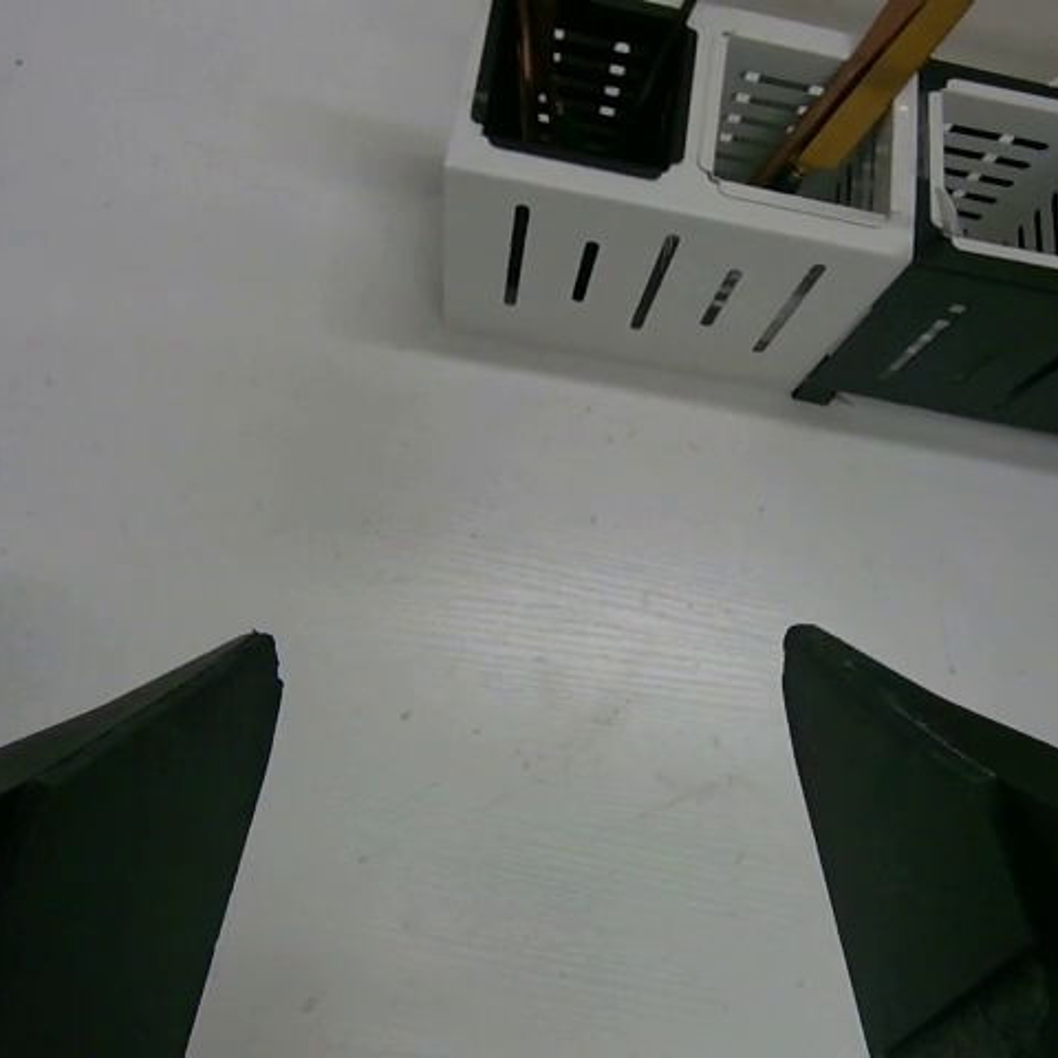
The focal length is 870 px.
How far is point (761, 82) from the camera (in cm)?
37.7
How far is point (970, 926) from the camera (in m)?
0.081
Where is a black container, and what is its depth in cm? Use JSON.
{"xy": [622, 54], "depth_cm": 37.4}
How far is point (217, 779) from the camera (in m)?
0.121
